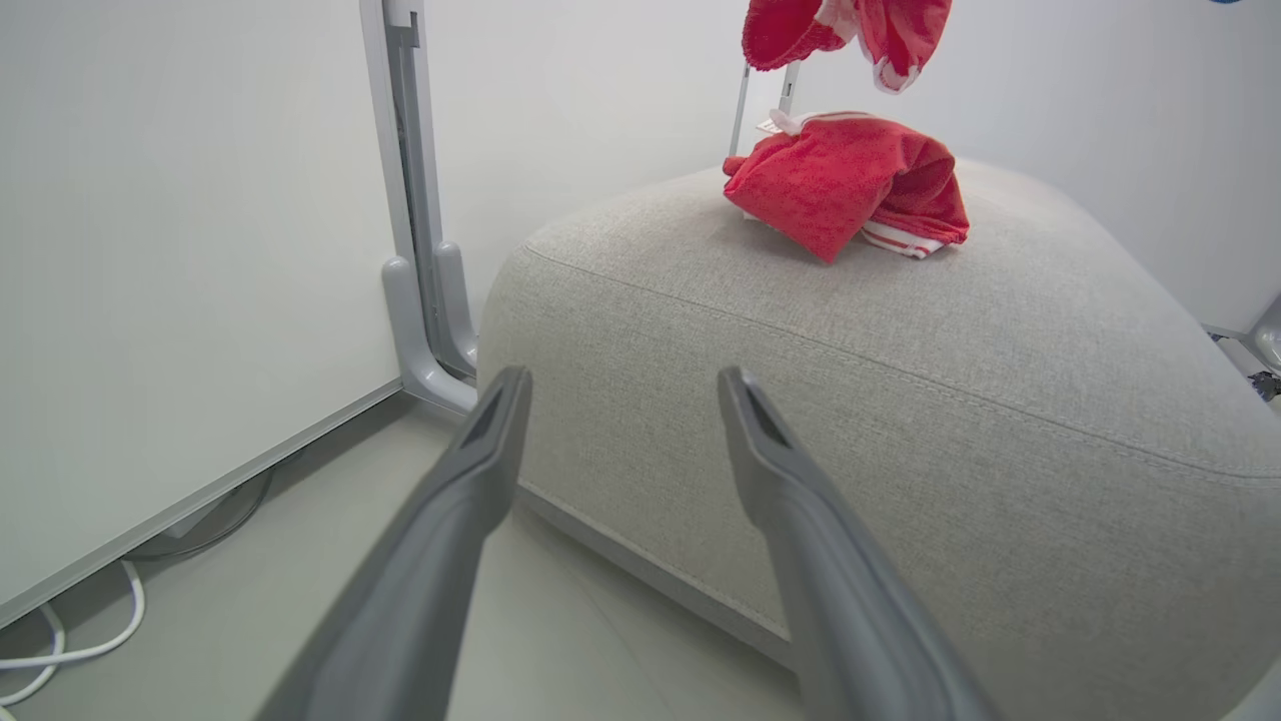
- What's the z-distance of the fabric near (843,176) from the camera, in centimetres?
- 30.2 cm from the camera.
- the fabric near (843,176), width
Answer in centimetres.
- 8.9 cm wide.
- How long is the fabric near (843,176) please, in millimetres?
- Somewhere around 161 mm.
